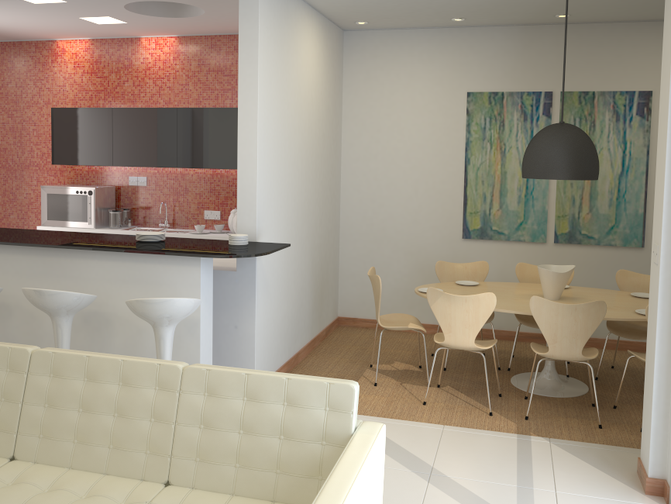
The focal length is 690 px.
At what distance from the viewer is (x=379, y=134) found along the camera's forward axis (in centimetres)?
722

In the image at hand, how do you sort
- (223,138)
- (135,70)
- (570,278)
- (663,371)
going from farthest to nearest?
1. (135,70)
2. (223,138)
3. (570,278)
4. (663,371)

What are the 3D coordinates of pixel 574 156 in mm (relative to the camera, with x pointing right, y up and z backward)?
(1835, 736, -5257)

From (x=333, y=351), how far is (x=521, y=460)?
2576 millimetres

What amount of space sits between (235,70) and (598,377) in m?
4.82

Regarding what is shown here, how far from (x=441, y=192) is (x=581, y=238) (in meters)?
1.45

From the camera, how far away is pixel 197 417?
299 centimetres

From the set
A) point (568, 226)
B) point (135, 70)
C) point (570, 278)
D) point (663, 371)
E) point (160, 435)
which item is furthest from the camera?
point (135, 70)

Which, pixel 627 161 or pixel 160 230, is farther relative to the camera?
pixel 160 230

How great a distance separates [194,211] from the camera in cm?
789

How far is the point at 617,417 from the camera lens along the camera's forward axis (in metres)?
5.12

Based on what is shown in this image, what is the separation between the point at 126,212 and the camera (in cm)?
797

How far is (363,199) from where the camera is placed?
24.1 feet

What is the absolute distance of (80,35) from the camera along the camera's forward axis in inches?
306

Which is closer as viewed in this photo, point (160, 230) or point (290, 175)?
point (290, 175)

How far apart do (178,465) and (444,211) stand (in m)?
4.74

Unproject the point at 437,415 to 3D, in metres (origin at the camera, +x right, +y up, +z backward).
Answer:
(0.74, -1.18, -5.06)

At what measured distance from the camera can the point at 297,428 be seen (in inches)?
113

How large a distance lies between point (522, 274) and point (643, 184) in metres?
1.51

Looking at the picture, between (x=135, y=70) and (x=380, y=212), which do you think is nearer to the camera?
(x=380, y=212)

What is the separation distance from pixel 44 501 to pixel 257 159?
2.80 m

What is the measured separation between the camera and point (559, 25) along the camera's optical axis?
663cm

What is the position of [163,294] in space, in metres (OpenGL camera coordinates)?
(-1.15, -0.28, -4.61)
